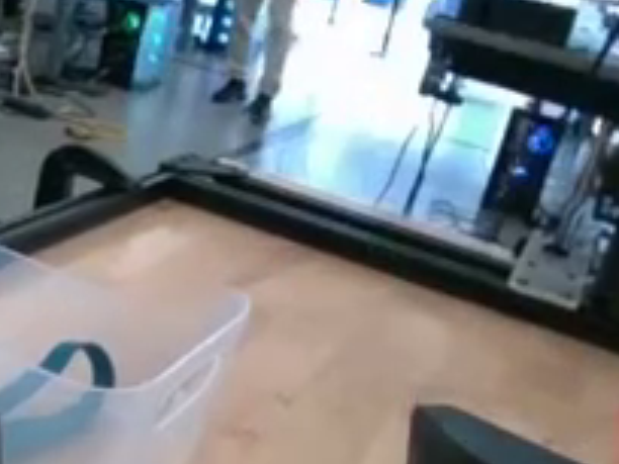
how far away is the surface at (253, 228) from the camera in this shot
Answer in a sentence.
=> The surface at (253, 228) has a depth from the camera of 79.9 cm.
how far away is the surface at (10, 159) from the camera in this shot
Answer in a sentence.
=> The surface at (10, 159) has a depth from the camera of 349.6 cm.
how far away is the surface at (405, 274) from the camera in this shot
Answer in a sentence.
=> The surface at (405, 274) has a depth from the camera of 78.1 cm.
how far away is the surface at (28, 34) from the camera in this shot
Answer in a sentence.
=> The surface at (28, 34) has a depth from the camera of 445.7 cm.
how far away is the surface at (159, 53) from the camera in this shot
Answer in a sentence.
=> The surface at (159, 53) has a depth from the camera of 487.5 cm.
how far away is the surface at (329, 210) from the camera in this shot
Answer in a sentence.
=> The surface at (329, 210) has a depth from the camera of 84.7 cm.
